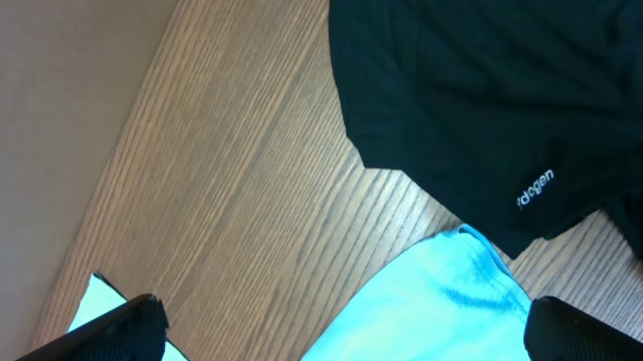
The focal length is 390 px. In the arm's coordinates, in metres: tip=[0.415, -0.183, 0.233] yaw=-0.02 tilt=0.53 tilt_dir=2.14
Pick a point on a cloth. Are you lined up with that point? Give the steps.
Cloth: at (424, 332)
Spot straight below the gripper: (435, 219)
Error right in the picture ~ -0.008 m
Error up in the picture ~ -0.094 m
Picture right, in the arm's axes = (cos(yaw), sin(yaw)) = (cos(-0.02), sin(-0.02)) = (1.000, -0.020)
Picture up, in the arm's axes = (-sin(yaw), cos(yaw)) = (0.020, 1.000)
Move = error right * picture right + error up * picture up = -0.008 * (1.000, -0.020) + (-0.094) * (0.020, 1.000) = (-0.010, -0.094) m
Target = tip + move = (0.415, -0.183) + (-0.010, -0.094) = (0.405, -0.277) m
Distance to move = sqrt((-0.010)**2 + (-0.094)**2) = 0.095 m
Lined up (within 0.02 m)? 0.095 >= 0.02, so no
